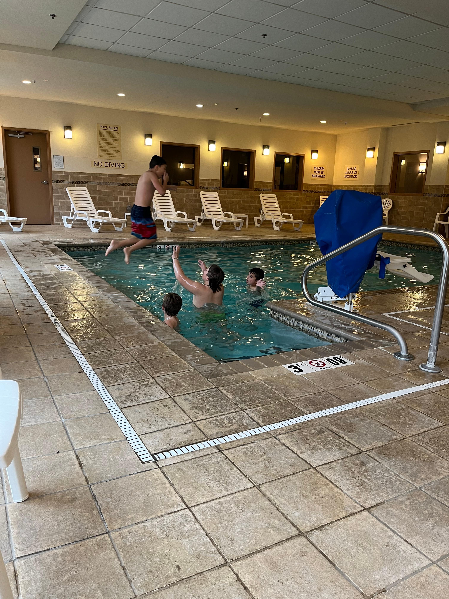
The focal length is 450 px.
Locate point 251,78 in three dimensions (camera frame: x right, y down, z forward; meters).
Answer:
(0.54, -4.33, 8.76)

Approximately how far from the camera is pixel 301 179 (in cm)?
1528

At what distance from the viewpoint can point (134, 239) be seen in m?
6.12

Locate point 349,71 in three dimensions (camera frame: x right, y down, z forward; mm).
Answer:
(2223, -4049, 7973)

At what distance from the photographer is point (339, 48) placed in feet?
22.3

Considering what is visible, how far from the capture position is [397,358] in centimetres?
311

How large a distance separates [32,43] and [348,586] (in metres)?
7.85

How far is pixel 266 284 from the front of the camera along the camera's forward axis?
21.1 feet

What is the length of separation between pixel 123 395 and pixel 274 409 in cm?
81

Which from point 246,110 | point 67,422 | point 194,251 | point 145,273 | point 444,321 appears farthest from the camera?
point 246,110

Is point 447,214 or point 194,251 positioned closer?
point 194,251

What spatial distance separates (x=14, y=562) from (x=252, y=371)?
174 centimetres

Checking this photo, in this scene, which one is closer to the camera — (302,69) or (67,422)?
(67,422)

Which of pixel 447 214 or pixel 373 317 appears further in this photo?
pixel 447 214

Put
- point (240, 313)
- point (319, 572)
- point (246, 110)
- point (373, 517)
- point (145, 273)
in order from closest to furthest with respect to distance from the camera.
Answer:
point (319, 572) < point (373, 517) < point (240, 313) < point (145, 273) < point (246, 110)

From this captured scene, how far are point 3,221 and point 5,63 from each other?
4198mm

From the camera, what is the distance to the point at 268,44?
675 centimetres

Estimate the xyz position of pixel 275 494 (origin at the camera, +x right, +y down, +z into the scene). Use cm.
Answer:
(19, 73, 169)

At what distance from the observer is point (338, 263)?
12.5 feet

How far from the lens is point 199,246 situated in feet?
32.2

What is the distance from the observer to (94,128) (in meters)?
11.7

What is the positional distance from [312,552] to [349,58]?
25.1 ft

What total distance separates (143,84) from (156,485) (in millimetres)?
8735
